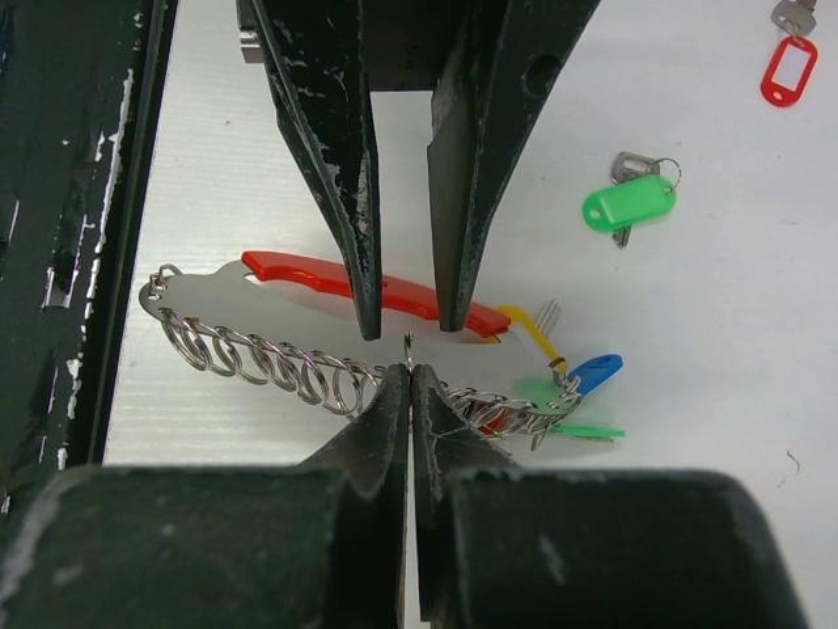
Horizontal alignment with the blue tag at column 597, row 370 requires moving which way, left or right?
right
Please estimate how far the red-tagged key at column 783, row 81 lies ahead of the gripper tips along its pointing axis.
roughly 201 millimetres
Sideways, where's the red-tagged key at column 783, row 81 compared to the fingertips?
209 millimetres to the right
Forward distance along the approach axis, fingertips to the green tag at column 642, row 199?
roughly 122 millimetres
Estimate the camera's range to the blue tag at column 597, row 370.
roughly 227 millimetres
can u tell if the green tag at column 642, row 199 is left or right of gripper
right
